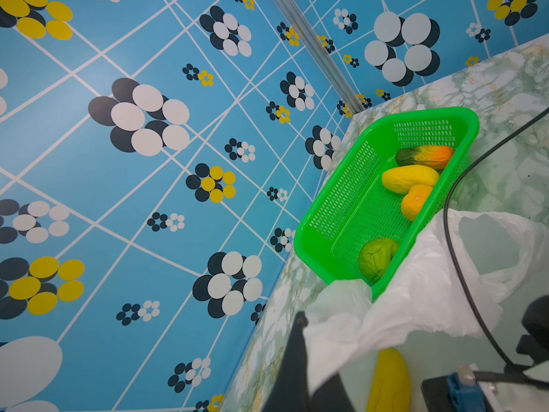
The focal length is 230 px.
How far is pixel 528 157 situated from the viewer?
0.317 m

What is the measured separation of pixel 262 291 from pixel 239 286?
7.1 centimetres

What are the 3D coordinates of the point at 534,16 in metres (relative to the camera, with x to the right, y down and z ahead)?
(0.585, -0.399, 0.416)

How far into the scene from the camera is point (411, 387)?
30.2cm

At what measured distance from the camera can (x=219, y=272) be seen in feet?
1.979

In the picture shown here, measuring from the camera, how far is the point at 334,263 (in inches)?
19.81

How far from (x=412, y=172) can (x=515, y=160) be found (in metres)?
0.157

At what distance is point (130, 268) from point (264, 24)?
69.6 centimetres

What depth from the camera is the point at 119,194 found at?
0.506 metres

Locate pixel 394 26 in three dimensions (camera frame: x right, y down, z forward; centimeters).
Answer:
(34.2, -48.1, 59.3)

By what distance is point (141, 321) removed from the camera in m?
0.523

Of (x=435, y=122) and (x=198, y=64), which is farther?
(x=198, y=64)

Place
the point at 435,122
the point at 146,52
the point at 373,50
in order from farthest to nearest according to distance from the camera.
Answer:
the point at 373,50, the point at 146,52, the point at 435,122

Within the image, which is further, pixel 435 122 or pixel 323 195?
pixel 323 195

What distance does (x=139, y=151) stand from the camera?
20.62 inches

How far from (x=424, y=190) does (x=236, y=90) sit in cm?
52.3

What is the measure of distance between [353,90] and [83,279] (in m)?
0.899

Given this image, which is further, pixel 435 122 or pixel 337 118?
pixel 337 118

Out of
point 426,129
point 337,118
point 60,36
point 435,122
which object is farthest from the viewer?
point 337,118

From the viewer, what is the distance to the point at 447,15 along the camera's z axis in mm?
507

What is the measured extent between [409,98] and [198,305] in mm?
776

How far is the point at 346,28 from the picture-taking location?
0.668 m

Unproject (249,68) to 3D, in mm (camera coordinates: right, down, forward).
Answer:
(-65, -368, 653)
